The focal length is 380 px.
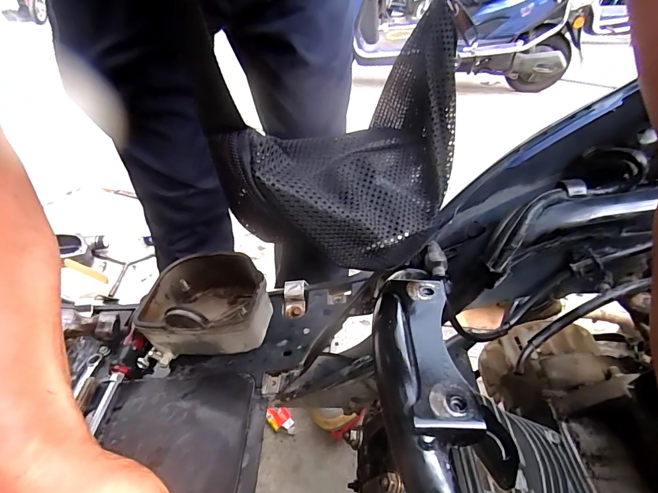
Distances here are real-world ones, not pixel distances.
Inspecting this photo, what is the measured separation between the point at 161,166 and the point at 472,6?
2610 millimetres

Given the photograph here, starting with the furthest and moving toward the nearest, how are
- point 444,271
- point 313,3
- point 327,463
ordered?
point 327,463
point 313,3
point 444,271

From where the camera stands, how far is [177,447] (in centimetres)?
34.7

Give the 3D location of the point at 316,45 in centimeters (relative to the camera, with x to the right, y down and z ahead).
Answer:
(-1.5, -23.4, 44.5)

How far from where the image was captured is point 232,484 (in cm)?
32.3

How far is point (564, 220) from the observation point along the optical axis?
34.5 cm

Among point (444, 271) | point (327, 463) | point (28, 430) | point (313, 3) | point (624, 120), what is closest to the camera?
point (28, 430)

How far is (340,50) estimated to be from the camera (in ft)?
1.533

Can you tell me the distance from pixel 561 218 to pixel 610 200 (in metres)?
0.044

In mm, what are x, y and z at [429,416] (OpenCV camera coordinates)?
(49, 83, 187)

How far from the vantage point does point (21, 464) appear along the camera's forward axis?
179 millimetres

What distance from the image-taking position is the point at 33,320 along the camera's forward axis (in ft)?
0.707

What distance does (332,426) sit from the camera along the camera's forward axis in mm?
672

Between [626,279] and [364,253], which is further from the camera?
[626,279]

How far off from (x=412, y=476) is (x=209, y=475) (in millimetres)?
217

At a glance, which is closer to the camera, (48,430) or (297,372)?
(48,430)

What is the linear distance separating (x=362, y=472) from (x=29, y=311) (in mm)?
261

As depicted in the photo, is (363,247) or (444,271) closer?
(363,247)

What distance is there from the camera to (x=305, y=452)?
686 millimetres

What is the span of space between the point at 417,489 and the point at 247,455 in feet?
0.682

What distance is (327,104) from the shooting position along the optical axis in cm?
47.7

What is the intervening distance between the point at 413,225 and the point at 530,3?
2.753 metres

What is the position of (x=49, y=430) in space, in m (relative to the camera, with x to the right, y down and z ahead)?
(-0.142, 0.093, 0.194)
